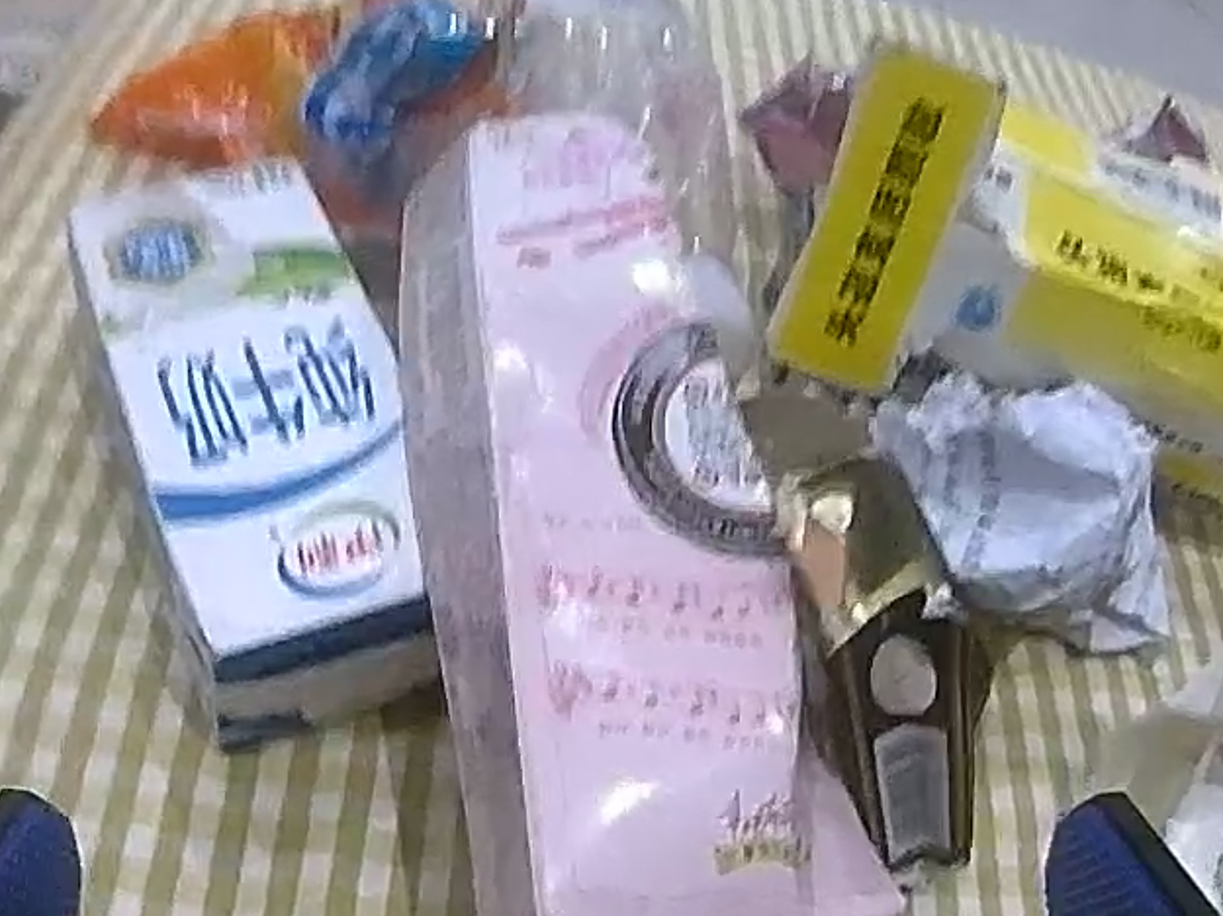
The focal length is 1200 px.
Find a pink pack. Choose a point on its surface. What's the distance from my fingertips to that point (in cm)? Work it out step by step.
Where the fingertips would meet: pixel (564, 786), depth ≈ 13.1 cm
Pink pack: pixel (666, 848), depth ≈ 15.3 cm
Forward = object depth − fingertip depth = 15.3 − 13.1 = 2.2 cm
Right of the fingertips ≈ 1.3 cm
Down from the fingertips ≈ 1.5 cm
Distance = √(forward² + right² + down²) = √(2.2² + 1.3² + 1.5²) = 3.0 cm
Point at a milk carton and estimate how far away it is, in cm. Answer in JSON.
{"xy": [253, 370], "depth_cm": 20.9}
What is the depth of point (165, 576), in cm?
19.6
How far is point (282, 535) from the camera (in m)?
0.194
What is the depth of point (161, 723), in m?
0.206
